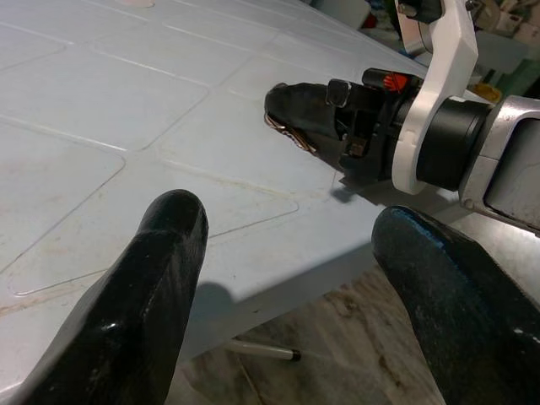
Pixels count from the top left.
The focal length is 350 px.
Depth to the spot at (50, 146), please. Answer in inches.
Roughly 6.8 in.
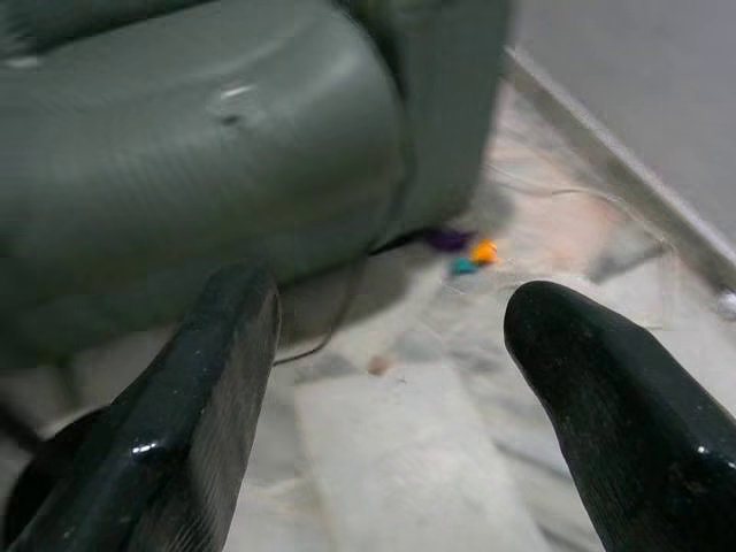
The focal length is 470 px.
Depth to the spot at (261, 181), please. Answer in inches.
Roughly 23.8 in.
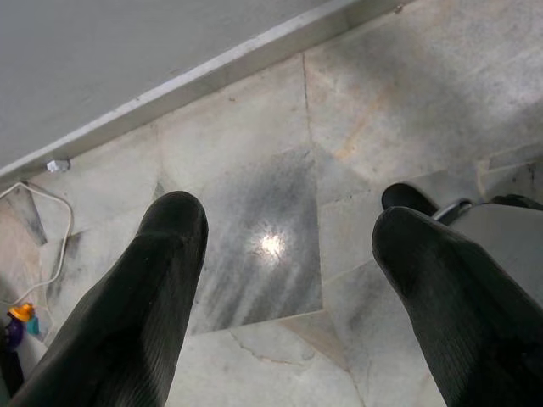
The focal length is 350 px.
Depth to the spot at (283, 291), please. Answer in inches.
Roughly 27.4 in.
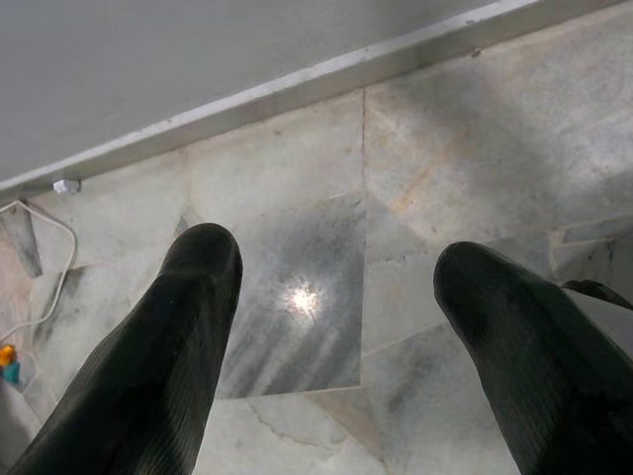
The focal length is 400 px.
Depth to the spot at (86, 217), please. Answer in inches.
Roughly 34.6 in.
